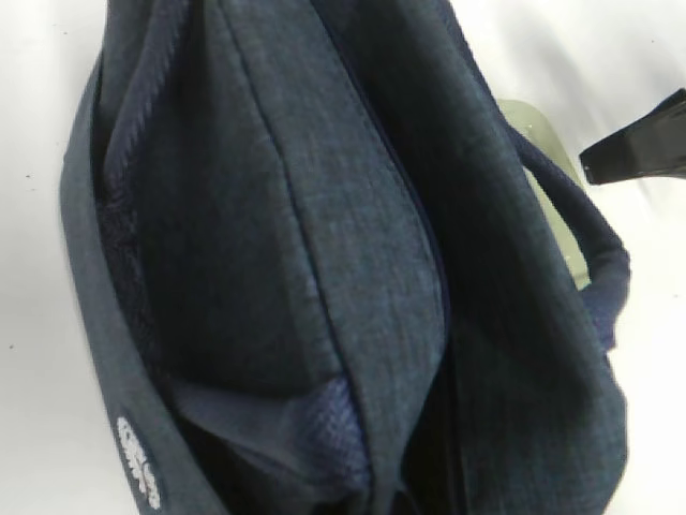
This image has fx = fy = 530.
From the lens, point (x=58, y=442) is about 25.4 centimeters away.
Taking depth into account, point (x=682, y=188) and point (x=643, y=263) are 8.5 centimeters apart.
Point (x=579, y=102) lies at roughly 41.9 centimeters from the camera.
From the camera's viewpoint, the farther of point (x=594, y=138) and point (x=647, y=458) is point (x=594, y=138).
